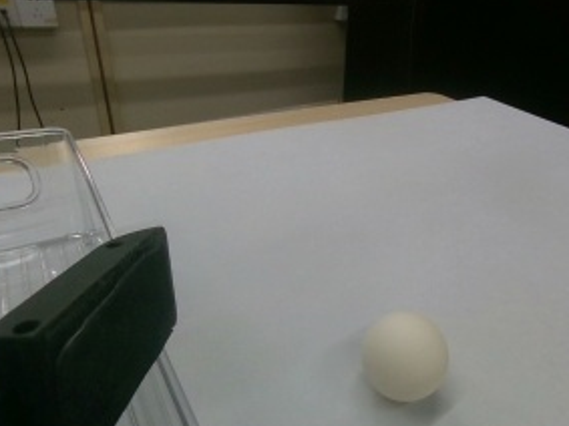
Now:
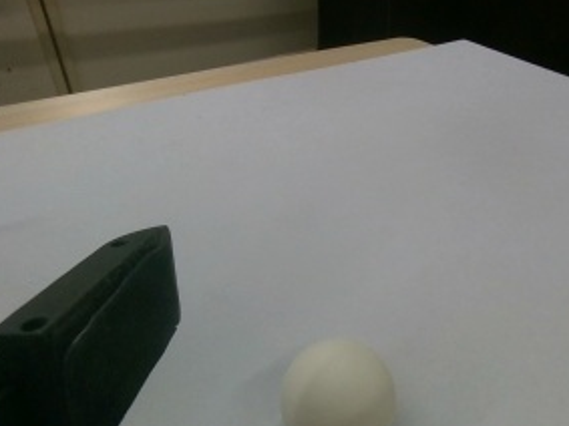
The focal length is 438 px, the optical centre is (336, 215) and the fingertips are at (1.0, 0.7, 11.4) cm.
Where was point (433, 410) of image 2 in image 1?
[473, 378]
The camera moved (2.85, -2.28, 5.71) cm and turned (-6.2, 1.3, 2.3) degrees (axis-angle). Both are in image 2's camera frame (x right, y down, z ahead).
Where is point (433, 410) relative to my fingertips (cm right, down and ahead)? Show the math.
In image 1: (473, 378)
Lens distortion: small
With the camera's turn undone = (473, 378) rotated by (6.2, -1.3, -2.3) degrees = (463, 320)
Disparity in y = 320 - 410 = -90 px
Pixels from centre = 320 - 215 = 105 px
Depth = (focal length * move down - pixels from centre * move ahead) / disparity = (438 * (-2.28) - 105 * 5.71) / (-90) = (-998.64 - 599.55) / (-90) = -1598.19 / (-90) = 17.8 cm
Right of the camera = (x - centre x) * depth / focal length = (433 - 336) * 17.8 / 438 = 3.9 cm
Down from the camera = (y - centre y) * depth / focal length = (410 - 215) * 17.8 / 438 = 7.9 cm
From the fingertips = (right, down, depth) - fingertips = (3.9, 7.9, 17.8) - (1.0, 0.7, 11.4) = (2.9, 7.2, 6.4) cm
Would the fingertips close on that exact spot? no
